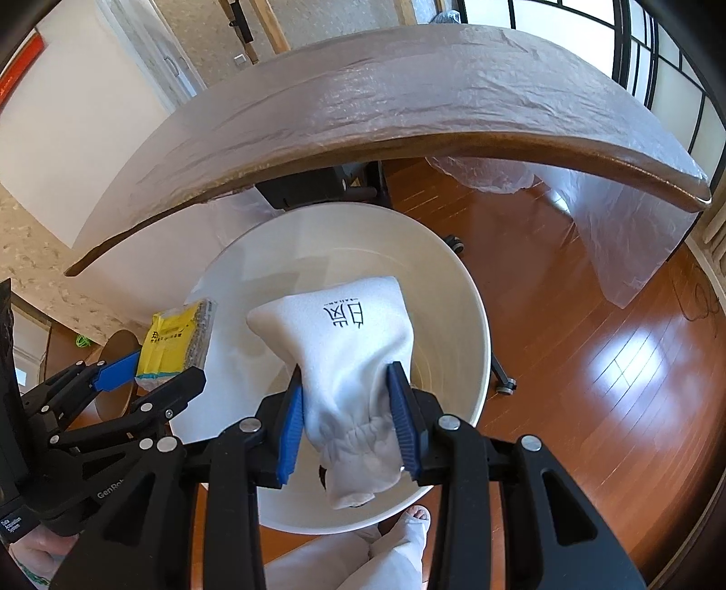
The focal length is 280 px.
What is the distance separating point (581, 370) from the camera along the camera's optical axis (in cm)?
73.8

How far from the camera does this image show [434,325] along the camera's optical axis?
0.210 metres

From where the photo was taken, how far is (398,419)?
3.67 inches

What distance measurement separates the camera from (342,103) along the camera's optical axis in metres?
0.140

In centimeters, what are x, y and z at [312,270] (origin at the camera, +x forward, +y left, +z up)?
(29.5, 4.0, 3.9)

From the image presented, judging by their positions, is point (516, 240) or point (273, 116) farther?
point (516, 240)

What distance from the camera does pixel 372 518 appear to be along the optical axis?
5.35 inches

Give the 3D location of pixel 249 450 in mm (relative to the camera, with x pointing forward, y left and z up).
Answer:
(70, 29, -41)

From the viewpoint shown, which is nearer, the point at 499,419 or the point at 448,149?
the point at 448,149

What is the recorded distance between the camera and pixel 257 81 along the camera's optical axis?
24.7cm

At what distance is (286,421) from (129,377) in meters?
0.148

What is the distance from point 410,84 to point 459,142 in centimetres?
7.9

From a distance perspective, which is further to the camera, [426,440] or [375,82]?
[375,82]

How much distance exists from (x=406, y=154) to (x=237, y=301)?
0.232 meters

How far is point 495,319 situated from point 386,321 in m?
0.942

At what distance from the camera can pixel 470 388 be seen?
157 mm

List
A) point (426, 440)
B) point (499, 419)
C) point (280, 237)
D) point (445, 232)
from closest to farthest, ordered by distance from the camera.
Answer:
1. point (426, 440)
2. point (280, 237)
3. point (499, 419)
4. point (445, 232)

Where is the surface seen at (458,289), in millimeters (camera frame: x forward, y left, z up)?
(184, -74, 13)

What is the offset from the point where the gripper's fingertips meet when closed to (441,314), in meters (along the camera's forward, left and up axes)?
(0.074, -0.067, 0.031)

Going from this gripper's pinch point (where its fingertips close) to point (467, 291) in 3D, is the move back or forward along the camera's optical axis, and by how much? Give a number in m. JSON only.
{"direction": "forward", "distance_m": 0.047}

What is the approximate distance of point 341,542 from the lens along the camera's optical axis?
0.465 meters

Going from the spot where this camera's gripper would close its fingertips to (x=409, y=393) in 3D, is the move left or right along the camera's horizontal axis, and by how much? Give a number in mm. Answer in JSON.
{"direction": "right", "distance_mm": 20}

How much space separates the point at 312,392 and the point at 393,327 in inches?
1.77

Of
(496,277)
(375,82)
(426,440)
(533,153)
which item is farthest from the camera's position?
(496,277)

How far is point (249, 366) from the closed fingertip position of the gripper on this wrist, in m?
0.213

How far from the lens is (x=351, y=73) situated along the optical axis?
0.557ft

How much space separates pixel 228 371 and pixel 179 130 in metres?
0.300
